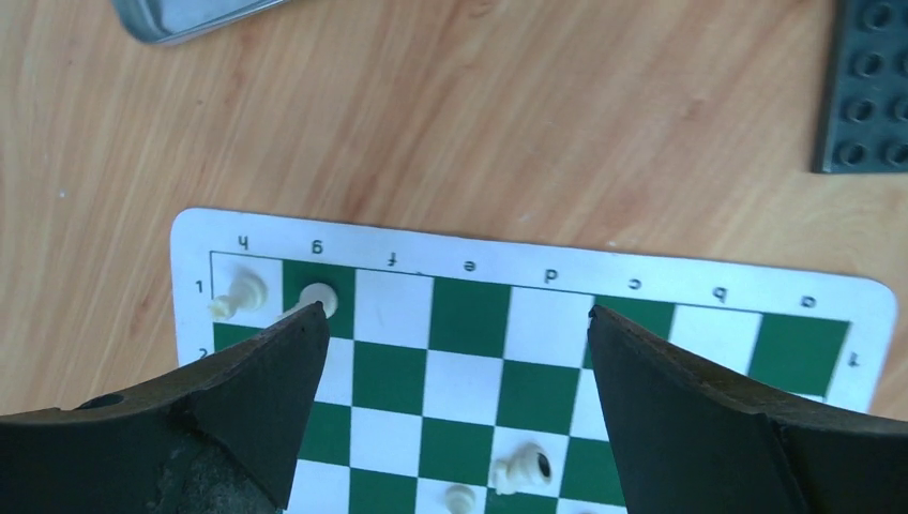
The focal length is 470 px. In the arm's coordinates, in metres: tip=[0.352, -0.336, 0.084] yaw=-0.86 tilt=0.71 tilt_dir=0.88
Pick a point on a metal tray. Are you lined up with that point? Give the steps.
Metal tray: pixel (159, 27)
Where the gripper would land, going straight down: (478, 272)
Gap right in the picture ~ -0.141 m
Gap up in the picture ~ 0.106 m
Picture right, in the arm's axes = (cos(yaw), sin(yaw)) = (cos(-0.86), sin(-0.86)) = (0.652, -0.758)
Picture up, in the arm's axes = (-sin(yaw), cos(yaw)) = (0.758, 0.652)
Move = gap right * picture right + gap up * picture up = -0.141 * (0.652, -0.758) + 0.106 * (0.758, 0.652) = (-0.012, 0.176) m
Goal = tip + move = (0.352, -0.336) + (-0.012, 0.176) = (0.340, -0.160) m
Length of the move = sqrt((-0.012)**2 + 0.176**2) = 0.176 m
Lined up (within 0.02 m)? 0.176 >= 0.02, so no
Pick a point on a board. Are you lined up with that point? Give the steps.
Board: pixel (458, 380)
Where the gripper would land, going straight down: (478, 272)
Gap right in the picture ~ -0.009 m
Gap up in the picture ~ -0.056 m
Picture right, in the arm's axes = (cos(yaw), sin(yaw)) = (cos(-0.86), sin(-0.86)) = (0.652, -0.758)
Picture up, in the arm's axes = (-sin(yaw), cos(yaw)) = (0.758, 0.652)
Move = gap right * picture right + gap up * picture up = -0.009 * (0.652, -0.758) + (-0.056) * (0.758, 0.652) = (-0.048, -0.030) m
Goal = tip + move = (0.352, -0.336) + (-0.048, -0.030) = (0.304, -0.366) m
Length of the move = sqrt((-0.048)**2 + (-0.030)**2) = 0.057 m
Lined up (within 0.02 m)? 0.057 >= 0.02, so no
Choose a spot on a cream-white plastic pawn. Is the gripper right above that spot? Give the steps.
Cream-white plastic pawn: pixel (521, 471)
Where the gripper would land, going straight down: (478, 272)
Gap right in the picture ~ 0.025 m
Gap up in the picture ~ -0.105 m
Picture right, in the arm's axes = (cos(yaw), sin(yaw)) = (cos(-0.86), sin(-0.86)) = (0.652, -0.758)
Picture up, in the arm's axes = (-sin(yaw), cos(yaw)) = (0.758, 0.652)
Move = gap right * picture right + gap up * picture up = 0.025 * (0.652, -0.758) + (-0.105) * (0.758, 0.652) = (-0.063, -0.087) m
Goal = tip + move = (0.352, -0.336) + (-0.063, -0.087) = (0.289, -0.423) m
Length of the move = sqrt((-0.063)**2 + (-0.087)**2) = 0.107 m
Lined up (within 0.02 m)? 0.107 >= 0.02, so no
